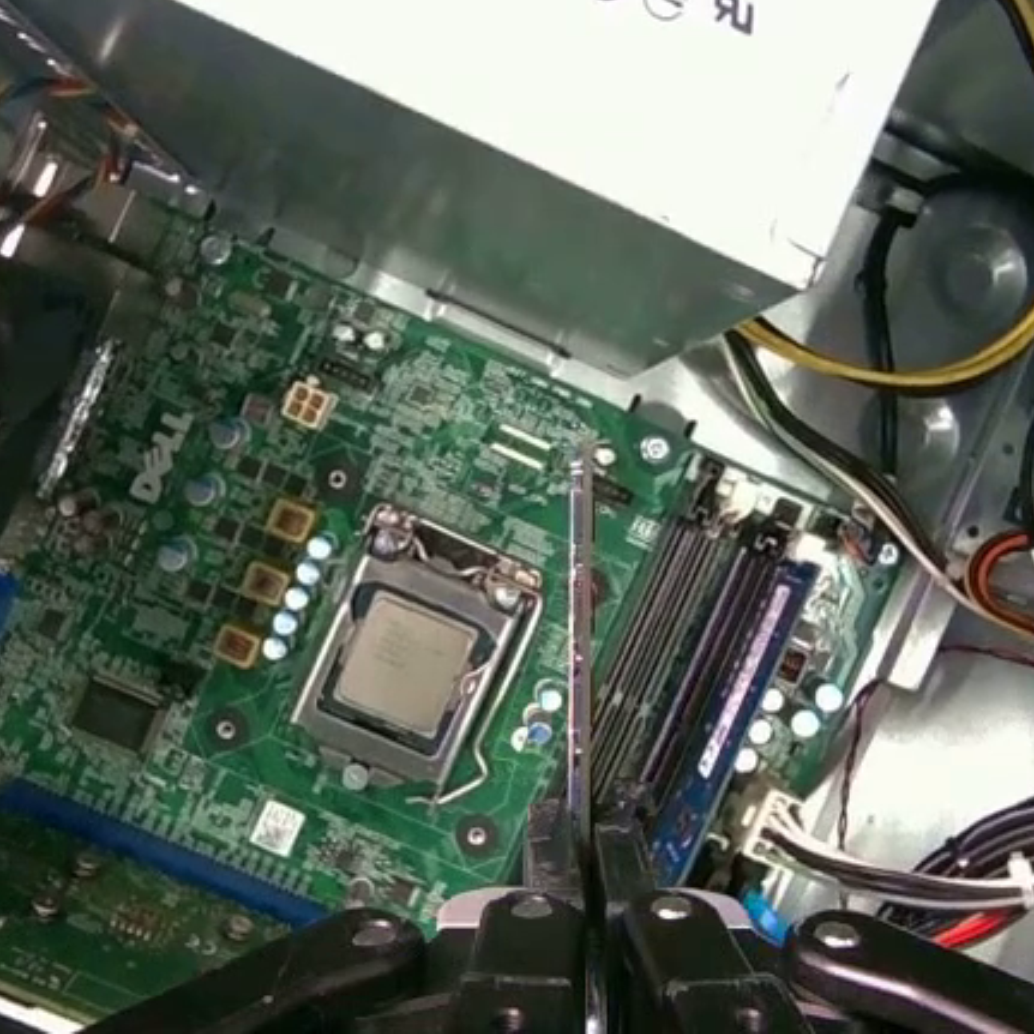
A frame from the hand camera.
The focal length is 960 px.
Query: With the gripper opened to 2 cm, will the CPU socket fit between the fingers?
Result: Nope.
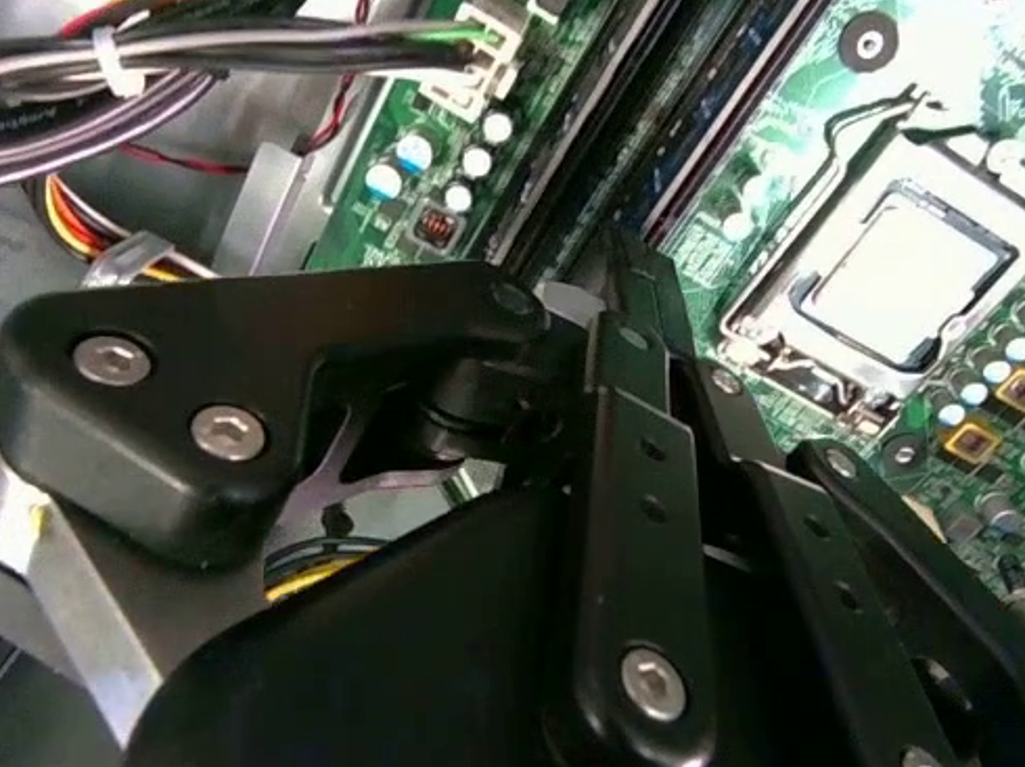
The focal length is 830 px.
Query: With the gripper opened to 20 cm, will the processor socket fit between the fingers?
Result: Yep.
